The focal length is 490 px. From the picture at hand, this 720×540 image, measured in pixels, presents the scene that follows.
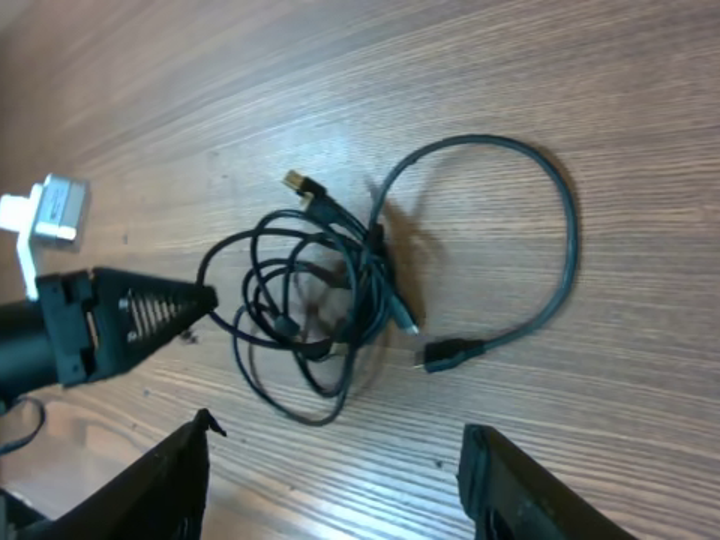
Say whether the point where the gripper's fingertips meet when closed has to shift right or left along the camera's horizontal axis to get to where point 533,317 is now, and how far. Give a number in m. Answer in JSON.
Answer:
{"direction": "right", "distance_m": 0.114}

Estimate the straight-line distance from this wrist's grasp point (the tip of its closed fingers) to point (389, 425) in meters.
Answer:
0.297

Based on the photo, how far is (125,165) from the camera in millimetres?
572

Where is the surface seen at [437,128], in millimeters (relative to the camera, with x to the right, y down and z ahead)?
(54, -100, 346)

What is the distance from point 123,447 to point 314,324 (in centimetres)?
36.6

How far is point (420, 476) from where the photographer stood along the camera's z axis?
365mm

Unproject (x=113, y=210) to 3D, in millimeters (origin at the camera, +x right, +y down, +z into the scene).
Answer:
(-307, -74, 591)

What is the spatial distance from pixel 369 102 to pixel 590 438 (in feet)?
0.909

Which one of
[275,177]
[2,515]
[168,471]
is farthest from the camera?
[2,515]

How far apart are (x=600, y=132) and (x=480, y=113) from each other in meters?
0.076

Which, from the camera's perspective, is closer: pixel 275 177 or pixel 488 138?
pixel 488 138

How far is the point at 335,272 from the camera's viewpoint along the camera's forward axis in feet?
1.313

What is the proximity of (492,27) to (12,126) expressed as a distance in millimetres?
781

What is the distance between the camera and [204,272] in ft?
1.552

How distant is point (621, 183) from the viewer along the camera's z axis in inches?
11.12

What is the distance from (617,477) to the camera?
291 millimetres

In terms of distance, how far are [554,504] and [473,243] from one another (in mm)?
279

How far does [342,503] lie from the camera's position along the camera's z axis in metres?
0.408

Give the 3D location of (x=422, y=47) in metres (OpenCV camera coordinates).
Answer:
(0.044, -0.160, 0.349)

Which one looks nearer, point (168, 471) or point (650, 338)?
point (168, 471)

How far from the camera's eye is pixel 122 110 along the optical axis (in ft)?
1.874

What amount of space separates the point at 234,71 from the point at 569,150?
0.317 m

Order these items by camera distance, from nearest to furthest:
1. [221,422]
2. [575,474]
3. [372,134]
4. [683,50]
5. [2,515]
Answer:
[683,50] < [575,474] < [372,134] < [221,422] < [2,515]

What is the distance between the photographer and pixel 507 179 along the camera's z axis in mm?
319

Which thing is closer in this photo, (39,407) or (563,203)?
(563,203)

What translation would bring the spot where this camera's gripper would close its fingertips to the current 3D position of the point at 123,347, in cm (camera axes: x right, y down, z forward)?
(-13.6, 1.1, 18.7)

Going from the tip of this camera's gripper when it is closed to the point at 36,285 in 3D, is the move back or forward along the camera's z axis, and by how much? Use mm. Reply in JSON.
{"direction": "forward", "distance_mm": 164}
